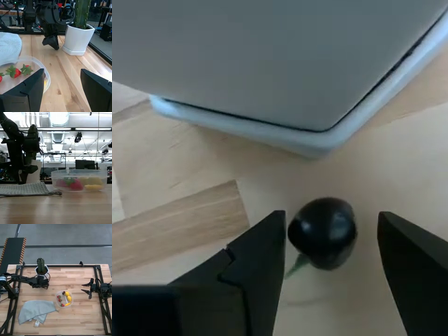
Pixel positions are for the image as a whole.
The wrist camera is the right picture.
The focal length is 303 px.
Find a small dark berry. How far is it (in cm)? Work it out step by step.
Location: (323, 232)
Edge pixels: (311, 201), (324, 270)
Span in pixels = sqrt((324 - 311)^2 + (270 - 201)^2) = 70 px
Actual span: about 2.6 cm
Distance = focal length * actual span / span in pixels = 303 * 2.6 / 70 = 11.3 cm
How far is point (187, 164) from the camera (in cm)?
14.4
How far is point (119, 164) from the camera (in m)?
0.15
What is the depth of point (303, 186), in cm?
13.8
